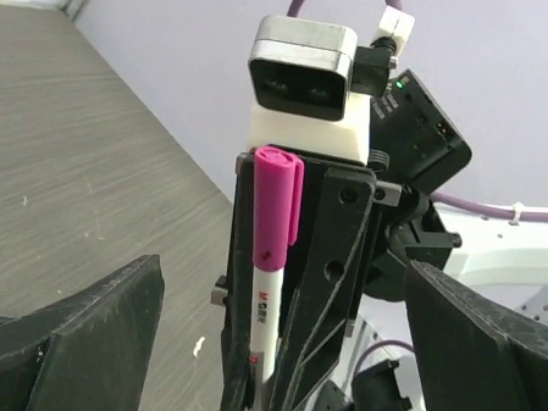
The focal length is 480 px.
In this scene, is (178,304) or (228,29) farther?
(228,29)

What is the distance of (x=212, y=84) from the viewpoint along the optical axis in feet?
2.664

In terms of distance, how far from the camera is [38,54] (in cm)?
69.5

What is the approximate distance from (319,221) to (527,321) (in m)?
0.118

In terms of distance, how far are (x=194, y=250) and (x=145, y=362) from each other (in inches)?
21.06

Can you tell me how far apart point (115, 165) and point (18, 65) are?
184 mm

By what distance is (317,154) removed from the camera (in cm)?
21.7

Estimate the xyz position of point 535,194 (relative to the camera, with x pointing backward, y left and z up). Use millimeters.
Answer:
(-703, -393, 17)

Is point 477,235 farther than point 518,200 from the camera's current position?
No

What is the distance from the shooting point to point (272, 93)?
0.206 m

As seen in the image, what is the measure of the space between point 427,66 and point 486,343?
0.679 m

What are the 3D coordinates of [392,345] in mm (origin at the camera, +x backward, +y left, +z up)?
(-861, -216, -256)

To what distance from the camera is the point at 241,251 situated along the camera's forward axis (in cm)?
20.9

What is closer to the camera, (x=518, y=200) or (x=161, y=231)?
(x=161, y=231)

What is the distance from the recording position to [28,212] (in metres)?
0.509

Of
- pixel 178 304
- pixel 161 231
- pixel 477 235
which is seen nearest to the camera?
pixel 477 235

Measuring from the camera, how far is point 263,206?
5.52 inches

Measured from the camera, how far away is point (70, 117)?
0.655 metres

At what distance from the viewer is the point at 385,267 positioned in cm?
31.0

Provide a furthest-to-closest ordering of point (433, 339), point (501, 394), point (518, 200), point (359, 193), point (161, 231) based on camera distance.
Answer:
point (518, 200)
point (161, 231)
point (359, 193)
point (433, 339)
point (501, 394)

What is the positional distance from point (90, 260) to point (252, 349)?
0.393m

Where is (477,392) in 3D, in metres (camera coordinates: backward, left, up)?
(-0.089, -0.039, -0.036)

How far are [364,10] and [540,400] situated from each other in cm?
72.0
